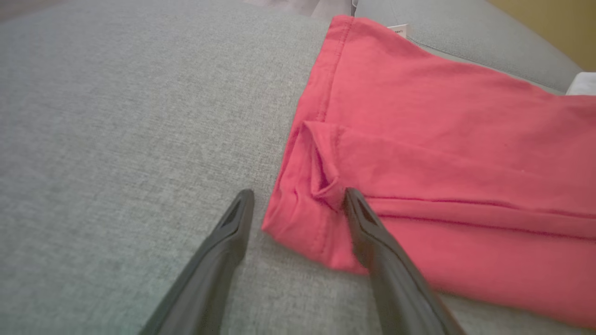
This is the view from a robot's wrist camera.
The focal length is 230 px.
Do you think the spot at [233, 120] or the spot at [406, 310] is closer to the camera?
The spot at [406, 310]
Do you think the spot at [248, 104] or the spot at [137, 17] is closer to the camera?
The spot at [248, 104]
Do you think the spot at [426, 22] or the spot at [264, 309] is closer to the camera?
The spot at [264, 309]
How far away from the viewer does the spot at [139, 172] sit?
About 9.9 centimeters
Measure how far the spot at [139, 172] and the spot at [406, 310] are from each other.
About 11.2 centimeters
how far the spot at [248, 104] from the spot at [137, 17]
About 15.0 centimeters
